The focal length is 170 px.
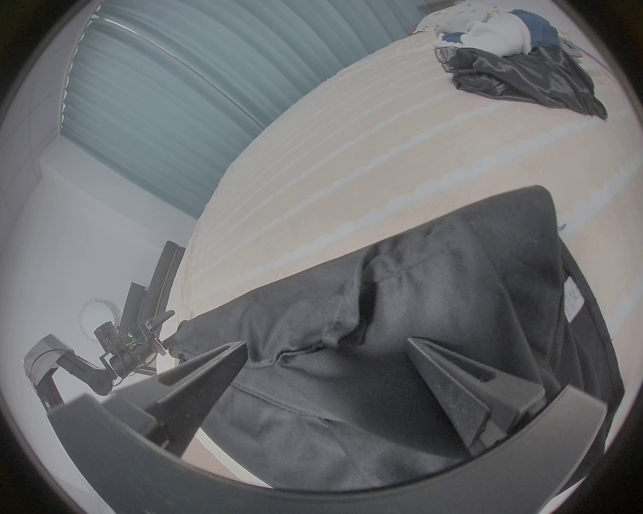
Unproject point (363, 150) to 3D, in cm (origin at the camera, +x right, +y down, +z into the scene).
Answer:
(5.8, -14.7, 21.3)

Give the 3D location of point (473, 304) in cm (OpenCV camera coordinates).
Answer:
(8.2, 2.5, 7.3)

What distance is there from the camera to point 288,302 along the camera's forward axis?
15.5 cm

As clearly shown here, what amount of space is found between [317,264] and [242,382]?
149 mm

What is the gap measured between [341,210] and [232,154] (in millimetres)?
1786

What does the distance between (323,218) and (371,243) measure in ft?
0.256

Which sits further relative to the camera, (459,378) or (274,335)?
(274,335)

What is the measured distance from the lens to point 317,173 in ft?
0.848

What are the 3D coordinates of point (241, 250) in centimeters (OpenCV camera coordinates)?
(-15.5, -1.4, 32.2)

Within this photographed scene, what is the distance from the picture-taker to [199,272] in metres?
0.475

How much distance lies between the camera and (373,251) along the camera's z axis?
0.422 ft

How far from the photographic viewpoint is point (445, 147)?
0.135 metres

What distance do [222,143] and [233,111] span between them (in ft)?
1.099

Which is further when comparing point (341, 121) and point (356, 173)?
point (341, 121)

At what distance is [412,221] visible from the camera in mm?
132

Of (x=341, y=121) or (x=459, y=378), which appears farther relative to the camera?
(x=341, y=121)

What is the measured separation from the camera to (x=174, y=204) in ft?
6.003

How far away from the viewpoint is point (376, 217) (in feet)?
0.512

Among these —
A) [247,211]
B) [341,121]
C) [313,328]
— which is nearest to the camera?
[313,328]

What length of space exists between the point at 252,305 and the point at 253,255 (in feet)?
0.383

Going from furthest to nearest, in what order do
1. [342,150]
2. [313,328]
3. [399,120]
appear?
[342,150] > [399,120] > [313,328]

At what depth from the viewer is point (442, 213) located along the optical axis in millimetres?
118

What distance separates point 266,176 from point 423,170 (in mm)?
393
